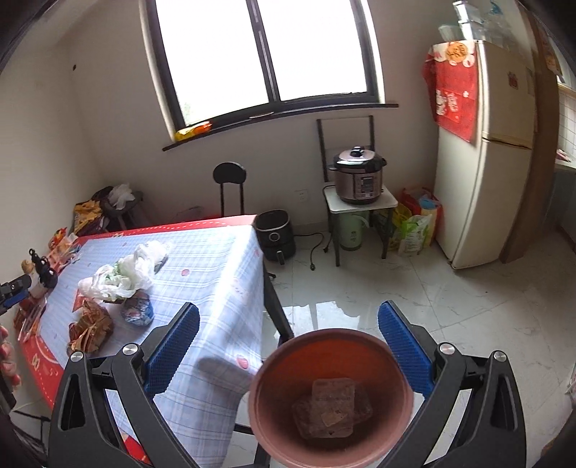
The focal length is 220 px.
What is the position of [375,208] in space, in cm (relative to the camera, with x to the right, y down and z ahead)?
(47.6, -16.4, 112.1)

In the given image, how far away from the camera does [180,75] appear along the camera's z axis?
3.549 feet

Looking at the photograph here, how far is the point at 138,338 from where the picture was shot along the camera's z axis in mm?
369

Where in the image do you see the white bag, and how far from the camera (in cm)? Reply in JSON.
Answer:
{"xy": [119, 277], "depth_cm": 41.9}

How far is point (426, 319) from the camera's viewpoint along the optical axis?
97.5cm

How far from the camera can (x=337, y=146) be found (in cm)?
131.5

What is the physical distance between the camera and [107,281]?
40.2cm

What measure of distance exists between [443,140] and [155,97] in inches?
73.93

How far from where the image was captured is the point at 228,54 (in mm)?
1035

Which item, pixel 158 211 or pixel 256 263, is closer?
pixel 256 263

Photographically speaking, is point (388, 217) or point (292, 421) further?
point (388, 217)

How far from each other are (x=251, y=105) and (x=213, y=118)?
0.272 m

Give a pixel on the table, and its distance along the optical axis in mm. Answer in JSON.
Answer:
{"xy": [212, 288], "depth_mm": 427}

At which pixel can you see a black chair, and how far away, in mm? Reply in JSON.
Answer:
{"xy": [230, 173], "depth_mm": 1098}

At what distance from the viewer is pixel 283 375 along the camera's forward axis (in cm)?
35.8

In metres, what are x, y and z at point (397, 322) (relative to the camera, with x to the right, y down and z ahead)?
(0.051, 0.038, 0.087)

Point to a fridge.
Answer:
[482, 158]

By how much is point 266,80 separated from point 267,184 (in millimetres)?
735

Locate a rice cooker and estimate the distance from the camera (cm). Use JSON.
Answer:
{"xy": [359, 176], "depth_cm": 103.1}

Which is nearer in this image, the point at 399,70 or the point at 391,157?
the point at 399,70

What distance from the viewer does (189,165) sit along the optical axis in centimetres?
138.3

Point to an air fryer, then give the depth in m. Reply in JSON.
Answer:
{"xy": [275, 236], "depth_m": 1.421}

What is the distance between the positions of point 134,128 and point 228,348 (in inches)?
64.46
